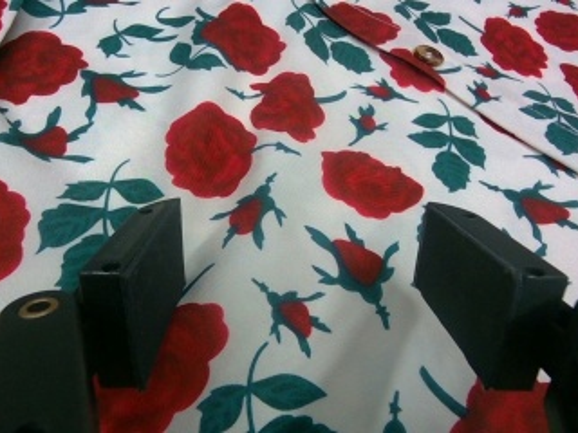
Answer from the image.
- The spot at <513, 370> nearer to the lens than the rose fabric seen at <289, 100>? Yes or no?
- yes
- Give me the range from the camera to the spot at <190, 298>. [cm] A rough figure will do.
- 10 centimetres
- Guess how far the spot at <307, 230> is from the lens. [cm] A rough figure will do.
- 12 centimetres
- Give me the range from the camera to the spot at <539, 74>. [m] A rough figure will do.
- 0.18 metres
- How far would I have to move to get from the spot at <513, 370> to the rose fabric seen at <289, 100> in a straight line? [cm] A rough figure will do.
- 11 centimetres
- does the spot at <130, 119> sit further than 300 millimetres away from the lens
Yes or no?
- no
